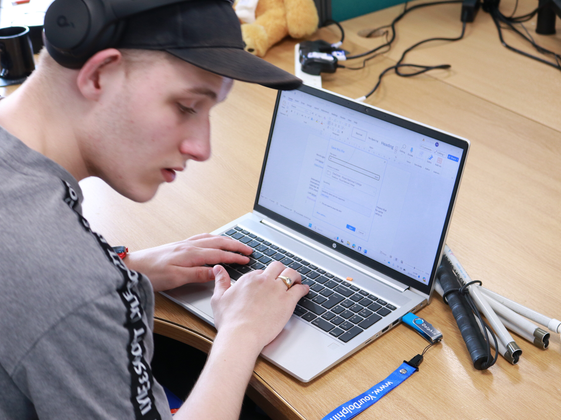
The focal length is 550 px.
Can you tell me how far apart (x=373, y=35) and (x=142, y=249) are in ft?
3.85

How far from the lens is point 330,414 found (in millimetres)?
656

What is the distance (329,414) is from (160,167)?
359 millimetres

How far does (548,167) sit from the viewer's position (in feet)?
3.71

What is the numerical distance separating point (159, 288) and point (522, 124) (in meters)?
0.93

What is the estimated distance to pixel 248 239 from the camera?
95 cm

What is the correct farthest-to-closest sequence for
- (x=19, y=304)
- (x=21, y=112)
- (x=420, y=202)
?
(x=420, y=202) > (x=21, y=112) > (x=19, y=304)

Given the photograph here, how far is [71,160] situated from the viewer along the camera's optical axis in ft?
2.11

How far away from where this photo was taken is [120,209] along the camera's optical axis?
1.05 metres

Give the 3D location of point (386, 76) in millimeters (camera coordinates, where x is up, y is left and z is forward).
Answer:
(368, -291, 1502)

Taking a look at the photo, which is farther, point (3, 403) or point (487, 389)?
point (487, 389)

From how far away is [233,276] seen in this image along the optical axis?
88 centimetres

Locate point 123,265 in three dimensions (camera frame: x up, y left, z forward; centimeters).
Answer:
(-6, 17, 58)

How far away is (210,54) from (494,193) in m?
0.71

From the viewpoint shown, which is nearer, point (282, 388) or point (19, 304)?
point (19, 304)

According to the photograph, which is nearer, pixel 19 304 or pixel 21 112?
pixel 19 304

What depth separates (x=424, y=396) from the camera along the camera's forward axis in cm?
68

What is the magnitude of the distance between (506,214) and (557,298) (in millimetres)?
226

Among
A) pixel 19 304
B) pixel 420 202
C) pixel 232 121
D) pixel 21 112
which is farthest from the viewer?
pixel 232 121

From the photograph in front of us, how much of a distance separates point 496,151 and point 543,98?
0.98 feet

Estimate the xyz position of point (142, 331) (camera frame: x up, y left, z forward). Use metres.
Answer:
(-0.13, 0.15, 0.58)

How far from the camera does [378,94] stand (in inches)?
55.5

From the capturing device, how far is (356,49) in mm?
1667
